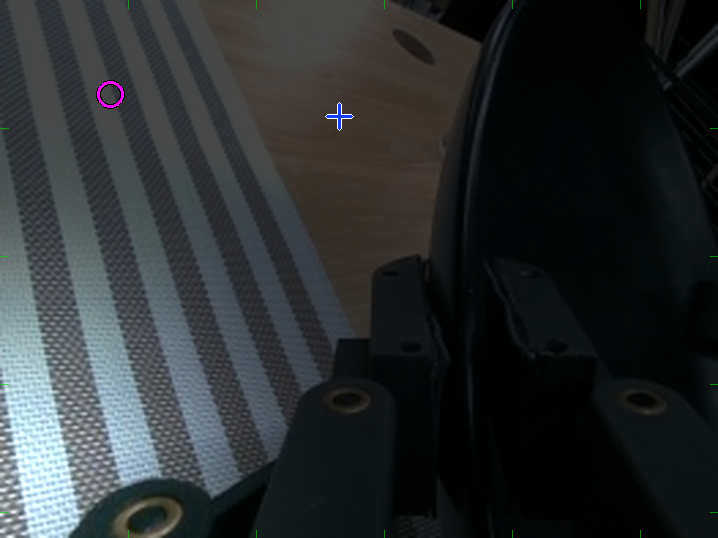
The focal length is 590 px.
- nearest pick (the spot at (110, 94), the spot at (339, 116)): The spot at (110, 94).
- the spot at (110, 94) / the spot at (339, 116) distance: 14.6 centimeters.
